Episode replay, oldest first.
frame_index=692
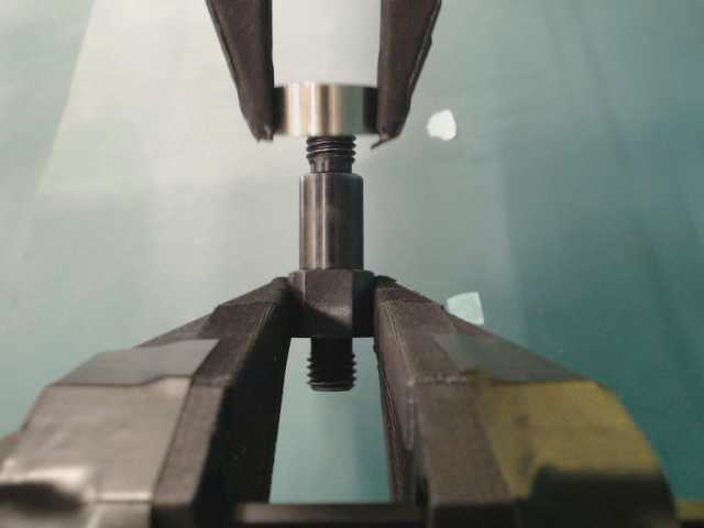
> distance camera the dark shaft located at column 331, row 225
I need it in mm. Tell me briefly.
156 mm.
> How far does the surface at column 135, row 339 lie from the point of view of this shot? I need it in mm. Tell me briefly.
Estimated at 253 mm.
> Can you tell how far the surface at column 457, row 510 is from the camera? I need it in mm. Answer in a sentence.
Its depth is about 62 mm.
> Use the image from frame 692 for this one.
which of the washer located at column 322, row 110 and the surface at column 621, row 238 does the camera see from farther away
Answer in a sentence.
I'd go with the surface at column 621, row 238.
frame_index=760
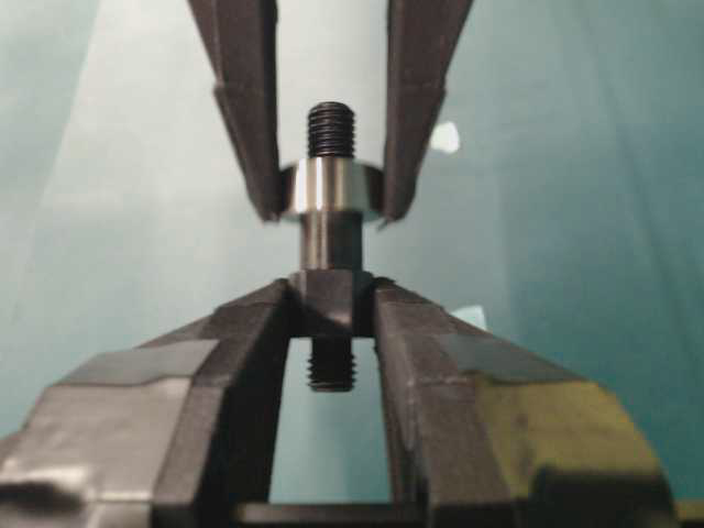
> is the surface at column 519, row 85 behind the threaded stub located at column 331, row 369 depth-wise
yes
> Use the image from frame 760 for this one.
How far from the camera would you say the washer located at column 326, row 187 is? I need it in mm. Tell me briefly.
159 mm or so.
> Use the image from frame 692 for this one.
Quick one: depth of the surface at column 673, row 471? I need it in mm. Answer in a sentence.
That's 207 mm.
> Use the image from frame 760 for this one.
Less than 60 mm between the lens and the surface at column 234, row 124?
no
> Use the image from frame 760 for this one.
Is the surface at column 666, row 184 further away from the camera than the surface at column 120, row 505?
yes
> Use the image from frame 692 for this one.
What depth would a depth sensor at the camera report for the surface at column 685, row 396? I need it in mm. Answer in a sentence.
It's 218 mm away.
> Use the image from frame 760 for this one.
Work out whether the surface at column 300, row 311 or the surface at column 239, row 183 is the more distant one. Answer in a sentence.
The surface at column 239, row 183 sits farther back.
